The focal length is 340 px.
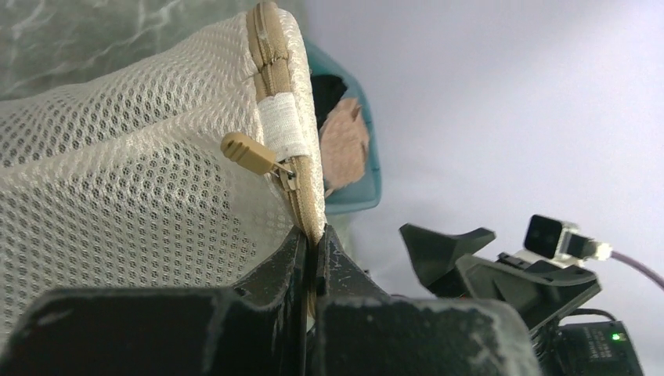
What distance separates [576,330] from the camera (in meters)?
0.323

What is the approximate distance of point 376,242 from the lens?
29.02 inches

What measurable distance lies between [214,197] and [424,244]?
26.0 cm

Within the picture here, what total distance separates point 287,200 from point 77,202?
90 millimetres

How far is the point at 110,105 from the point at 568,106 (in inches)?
26.01

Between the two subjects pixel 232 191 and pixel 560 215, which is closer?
pixel 232 191

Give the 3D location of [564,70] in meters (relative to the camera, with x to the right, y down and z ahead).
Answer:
(0.395, -0.201, 0.564)

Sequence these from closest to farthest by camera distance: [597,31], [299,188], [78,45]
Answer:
1. [299,188]
2. [78,45]
3. [597,31]

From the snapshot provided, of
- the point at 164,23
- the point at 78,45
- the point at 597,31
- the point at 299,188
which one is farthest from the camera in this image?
the point at 597,31

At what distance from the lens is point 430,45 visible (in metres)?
0.648

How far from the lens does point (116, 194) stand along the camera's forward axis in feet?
0.463

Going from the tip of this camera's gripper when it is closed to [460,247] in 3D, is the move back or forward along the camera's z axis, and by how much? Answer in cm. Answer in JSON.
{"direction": "forward", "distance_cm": 21.7}

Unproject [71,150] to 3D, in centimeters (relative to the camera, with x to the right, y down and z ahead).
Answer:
(-11.0, -1.7, 14.2)

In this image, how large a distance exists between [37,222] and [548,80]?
0.691m

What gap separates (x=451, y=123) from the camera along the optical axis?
0.647m

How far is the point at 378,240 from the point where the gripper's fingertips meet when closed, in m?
0.602

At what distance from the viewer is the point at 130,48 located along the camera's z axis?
32.1 centimetres

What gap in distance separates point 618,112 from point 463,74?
0.821 ft

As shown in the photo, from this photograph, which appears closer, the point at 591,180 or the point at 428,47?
the point at 591,180

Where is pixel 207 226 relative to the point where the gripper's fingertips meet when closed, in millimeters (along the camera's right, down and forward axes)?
(-48, -1, -2)

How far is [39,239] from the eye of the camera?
144 millimetres

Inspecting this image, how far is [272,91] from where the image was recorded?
0.136 metres

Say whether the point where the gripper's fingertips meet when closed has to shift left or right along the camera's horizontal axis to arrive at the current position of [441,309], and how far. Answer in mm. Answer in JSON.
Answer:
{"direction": "right", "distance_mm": 17}

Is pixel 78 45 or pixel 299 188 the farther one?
pixel 78 45

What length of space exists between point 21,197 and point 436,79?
0.646 metres

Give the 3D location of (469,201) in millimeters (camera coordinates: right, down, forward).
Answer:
(266, 22, 648)

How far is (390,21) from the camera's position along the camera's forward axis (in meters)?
0.674
